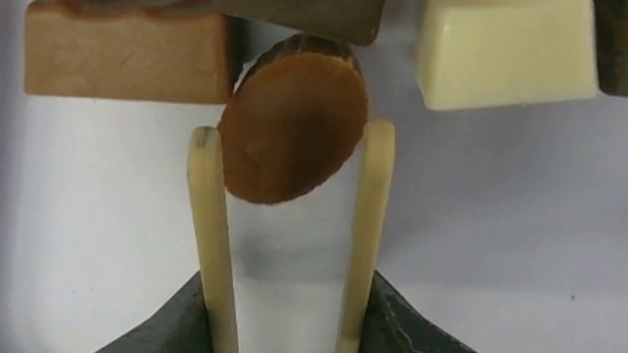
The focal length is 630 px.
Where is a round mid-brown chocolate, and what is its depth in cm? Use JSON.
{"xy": [294, 116], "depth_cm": 11.0}
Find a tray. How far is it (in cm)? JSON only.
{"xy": [524, 258], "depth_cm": 15.1}
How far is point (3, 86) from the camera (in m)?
0.13
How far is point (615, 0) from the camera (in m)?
0.10
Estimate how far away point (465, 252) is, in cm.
15.1
